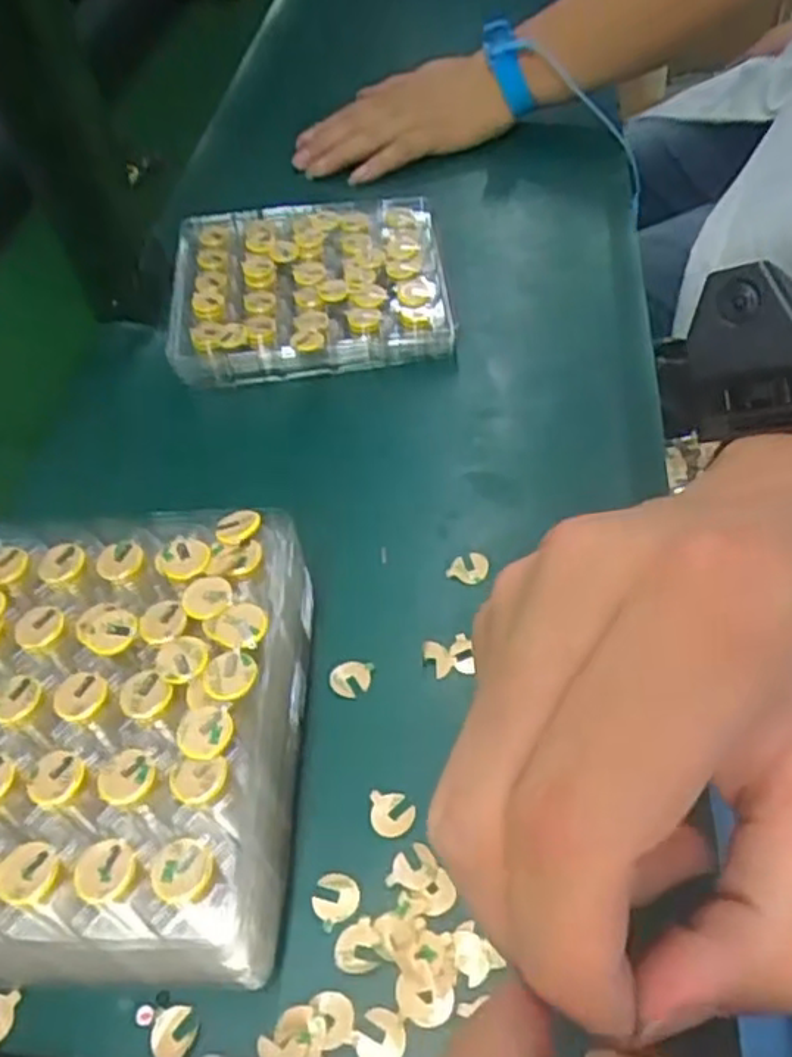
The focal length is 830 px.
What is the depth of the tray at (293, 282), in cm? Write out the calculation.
Opposite edges: (168, 316), (446, 282)
Actual span: about 18.4 cm
Apparent span = sqrt((446 - 168)^2 + (316 - 282)^2) = 280 px
Distance = focal length * actual span / apparent span = 830 * 18.4 / 280 = 54.5 cm
